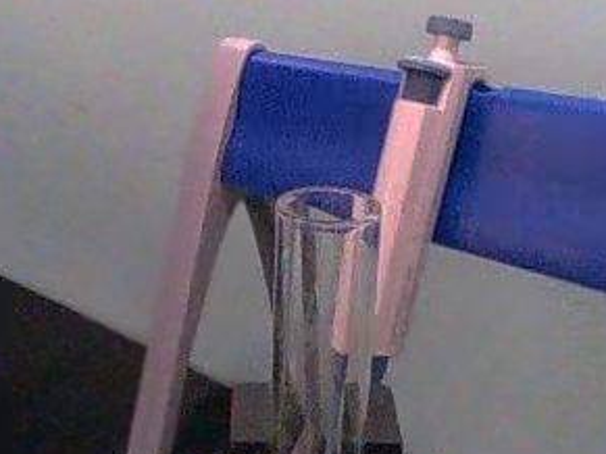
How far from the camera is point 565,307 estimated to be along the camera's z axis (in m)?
0.446

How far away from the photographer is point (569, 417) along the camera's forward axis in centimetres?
45.9

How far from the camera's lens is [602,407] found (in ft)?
1.463

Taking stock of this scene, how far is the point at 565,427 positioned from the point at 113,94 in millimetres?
400

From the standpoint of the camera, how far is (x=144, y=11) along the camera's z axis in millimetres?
591

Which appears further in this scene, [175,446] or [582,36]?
[175,446]

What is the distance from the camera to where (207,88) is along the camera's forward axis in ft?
1.332

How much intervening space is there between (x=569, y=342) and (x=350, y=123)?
7.18 inches

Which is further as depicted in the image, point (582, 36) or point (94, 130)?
point (94, 130)

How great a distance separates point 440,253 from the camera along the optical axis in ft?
1.590

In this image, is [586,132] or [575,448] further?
[575,448]

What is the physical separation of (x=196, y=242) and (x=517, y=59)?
0.630 ft

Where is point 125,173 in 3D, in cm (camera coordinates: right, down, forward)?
(-14.1, -4.3, 64.7)

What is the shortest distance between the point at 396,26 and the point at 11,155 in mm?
424

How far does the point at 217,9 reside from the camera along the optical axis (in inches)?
21.57

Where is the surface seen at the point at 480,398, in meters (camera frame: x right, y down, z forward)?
(0.102, 0.098, 0.490)

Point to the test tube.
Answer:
[321,336]

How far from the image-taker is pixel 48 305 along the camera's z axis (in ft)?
2.393
